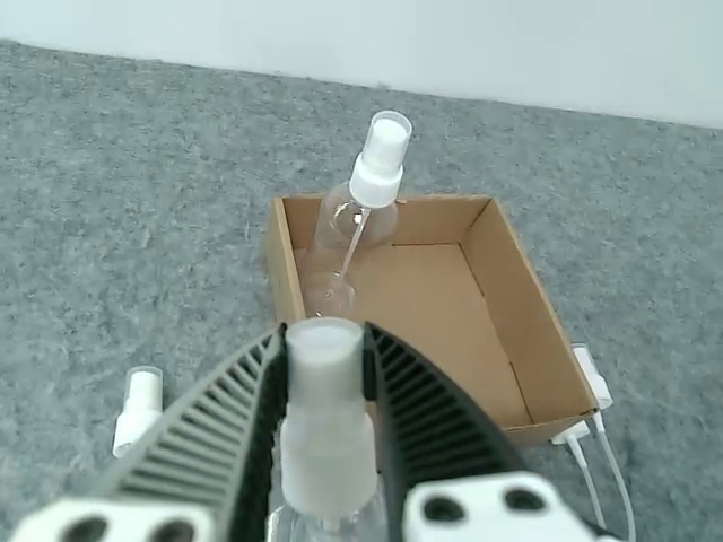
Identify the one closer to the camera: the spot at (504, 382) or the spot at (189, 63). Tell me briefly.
Should be the spot at (504, 382).

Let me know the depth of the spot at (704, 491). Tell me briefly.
Maybe 375 millimetres.

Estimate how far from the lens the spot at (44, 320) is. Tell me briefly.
That's 345 millimetres.

